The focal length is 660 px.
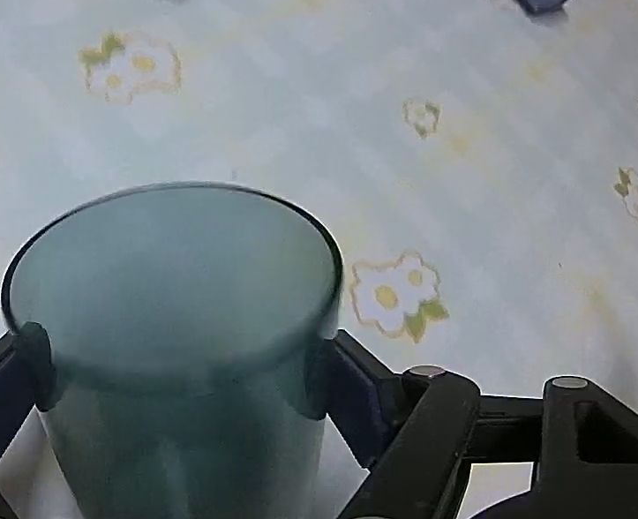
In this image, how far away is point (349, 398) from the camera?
0.411 ft

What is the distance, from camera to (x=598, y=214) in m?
0.352

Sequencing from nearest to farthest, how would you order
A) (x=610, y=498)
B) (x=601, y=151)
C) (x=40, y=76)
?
(x=610, y=498), (x=40, y=76), (x=601, y=151)

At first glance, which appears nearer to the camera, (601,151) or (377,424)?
(377,424)

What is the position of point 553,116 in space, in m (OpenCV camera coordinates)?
(0.145, -0.081, 0.377)

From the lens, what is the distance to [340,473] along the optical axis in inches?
8.66

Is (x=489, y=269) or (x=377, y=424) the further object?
(x=489, y=269)

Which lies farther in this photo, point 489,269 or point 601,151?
point 601,151

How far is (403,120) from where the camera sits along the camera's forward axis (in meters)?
0.318

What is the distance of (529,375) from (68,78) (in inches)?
9.31

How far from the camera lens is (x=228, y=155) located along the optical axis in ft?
0.871

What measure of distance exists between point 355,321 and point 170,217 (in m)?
0.121

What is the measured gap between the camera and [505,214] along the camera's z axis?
319 millimetres

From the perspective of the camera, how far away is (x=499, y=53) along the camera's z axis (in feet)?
1.258

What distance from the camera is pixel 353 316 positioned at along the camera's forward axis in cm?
25.7

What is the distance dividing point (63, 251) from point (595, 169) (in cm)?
32.7

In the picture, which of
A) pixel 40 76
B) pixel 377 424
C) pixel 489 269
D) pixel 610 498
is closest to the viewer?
pixel 610 498

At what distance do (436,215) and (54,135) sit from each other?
0.170 meters

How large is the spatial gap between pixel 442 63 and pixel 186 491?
0.294 m

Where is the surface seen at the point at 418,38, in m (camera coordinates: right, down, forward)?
(0.059, -0.122, 0.356)

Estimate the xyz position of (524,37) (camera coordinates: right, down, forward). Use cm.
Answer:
(14.1, -14.1, 40.6)

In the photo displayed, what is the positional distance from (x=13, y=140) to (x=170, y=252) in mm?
115

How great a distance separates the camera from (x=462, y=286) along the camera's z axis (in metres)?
0.287
